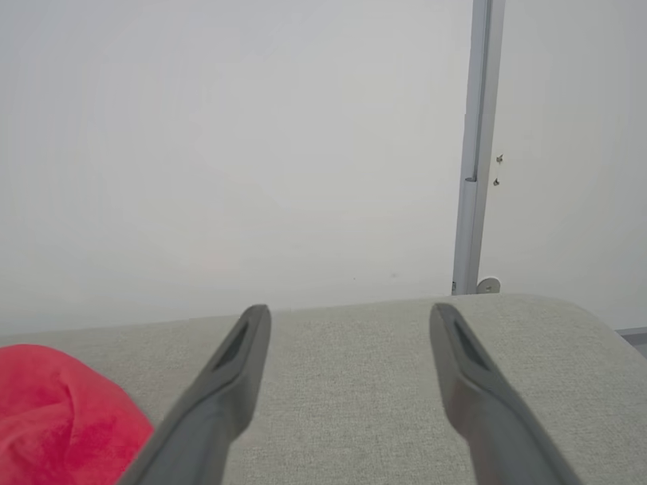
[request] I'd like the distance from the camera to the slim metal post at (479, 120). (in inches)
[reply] 23.6 inches.
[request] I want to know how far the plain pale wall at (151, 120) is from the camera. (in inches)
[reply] 21.2 inches.
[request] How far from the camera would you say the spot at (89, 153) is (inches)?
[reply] 21.7 inches.
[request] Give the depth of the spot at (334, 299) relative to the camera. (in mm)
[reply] 667 millimetres.
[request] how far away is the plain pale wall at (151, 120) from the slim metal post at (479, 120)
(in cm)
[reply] 47.2 centimetres.
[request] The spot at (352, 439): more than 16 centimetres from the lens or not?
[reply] Yep.
